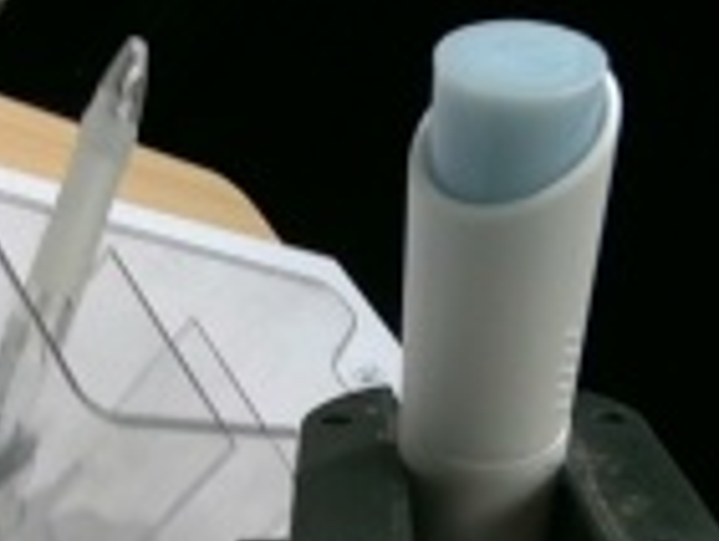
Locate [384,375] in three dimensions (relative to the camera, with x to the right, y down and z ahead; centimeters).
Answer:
(1.4, 5.7, 58.6)

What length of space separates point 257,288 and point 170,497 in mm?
87

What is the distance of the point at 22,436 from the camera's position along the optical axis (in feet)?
0.656

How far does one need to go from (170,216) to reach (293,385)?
0.840 feet

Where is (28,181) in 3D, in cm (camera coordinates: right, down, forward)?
(-14.1, -3.7, 48.2)

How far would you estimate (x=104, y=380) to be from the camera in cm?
27.4

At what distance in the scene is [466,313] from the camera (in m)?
0.084

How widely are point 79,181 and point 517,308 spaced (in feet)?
0.556

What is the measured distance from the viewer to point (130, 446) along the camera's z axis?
0.202 metres

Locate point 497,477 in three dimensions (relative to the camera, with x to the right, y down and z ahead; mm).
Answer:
(12, 17, 92)

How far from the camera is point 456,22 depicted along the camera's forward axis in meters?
1.381

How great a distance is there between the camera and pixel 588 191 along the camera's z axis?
0.262 ft

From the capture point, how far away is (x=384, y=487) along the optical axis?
0.093m

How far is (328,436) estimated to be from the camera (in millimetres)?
111

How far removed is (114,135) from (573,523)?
169mm

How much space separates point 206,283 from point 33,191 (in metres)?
0.220

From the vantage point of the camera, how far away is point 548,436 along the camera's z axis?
91 millimetres
